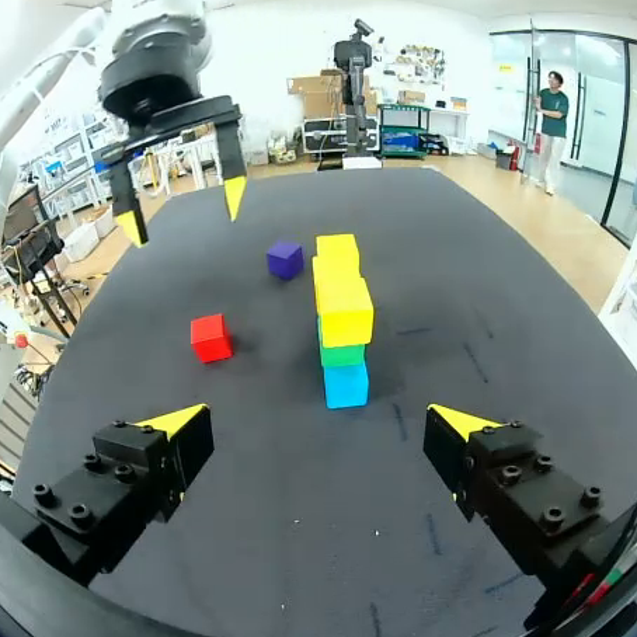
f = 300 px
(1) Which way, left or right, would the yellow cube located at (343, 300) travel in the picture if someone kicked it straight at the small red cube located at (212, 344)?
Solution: left
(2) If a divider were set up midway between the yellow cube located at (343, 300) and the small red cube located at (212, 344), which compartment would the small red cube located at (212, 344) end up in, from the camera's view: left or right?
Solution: left
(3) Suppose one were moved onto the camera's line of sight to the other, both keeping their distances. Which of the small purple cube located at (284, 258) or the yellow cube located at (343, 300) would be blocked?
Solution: the small purple cube
